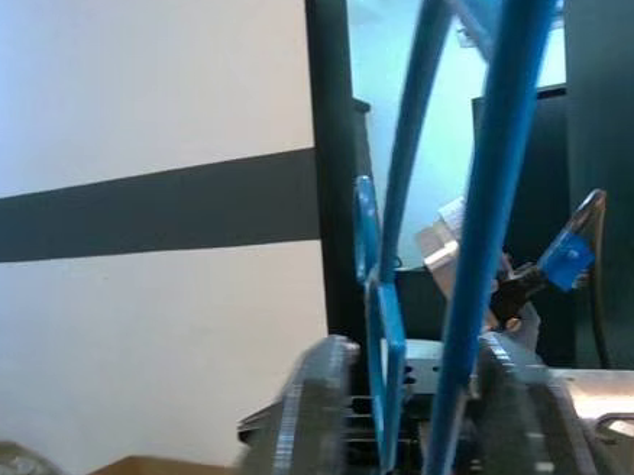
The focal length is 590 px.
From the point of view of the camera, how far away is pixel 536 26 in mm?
60

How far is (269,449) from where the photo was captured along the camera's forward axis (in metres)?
0.073

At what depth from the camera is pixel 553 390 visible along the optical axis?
79 mm

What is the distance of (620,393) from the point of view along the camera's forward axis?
265mm

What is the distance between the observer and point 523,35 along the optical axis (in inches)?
2.37

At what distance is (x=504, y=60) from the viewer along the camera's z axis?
6.2 centimetres

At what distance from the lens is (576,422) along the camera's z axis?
0.075 meters
